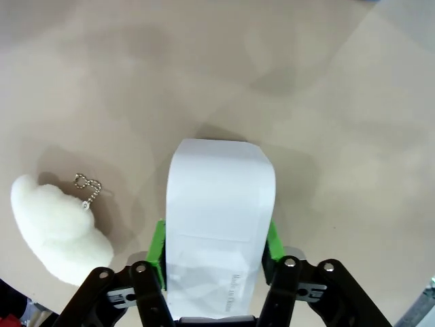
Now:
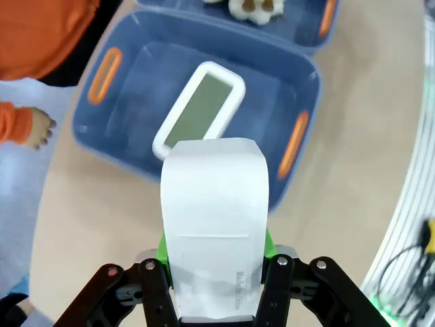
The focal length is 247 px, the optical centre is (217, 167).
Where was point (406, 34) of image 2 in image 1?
out of view
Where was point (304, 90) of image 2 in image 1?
out of view
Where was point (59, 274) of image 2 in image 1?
[14, 221]
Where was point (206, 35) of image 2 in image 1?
out of view
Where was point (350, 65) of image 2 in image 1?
out of view
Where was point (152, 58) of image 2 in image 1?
out of view
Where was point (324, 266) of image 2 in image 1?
on the gripper
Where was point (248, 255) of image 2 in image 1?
moved
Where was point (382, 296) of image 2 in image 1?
out of view
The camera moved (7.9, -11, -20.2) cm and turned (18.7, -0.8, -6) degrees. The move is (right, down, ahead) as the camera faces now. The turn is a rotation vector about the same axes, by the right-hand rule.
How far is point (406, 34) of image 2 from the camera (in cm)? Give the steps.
In image 1: out of view, so can't triangulate
Estimated depth ~ 33.9 cm
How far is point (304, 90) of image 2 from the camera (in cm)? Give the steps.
In image 1: out of view, so can't triangulate
Estimated depth ~ 30.7 cm
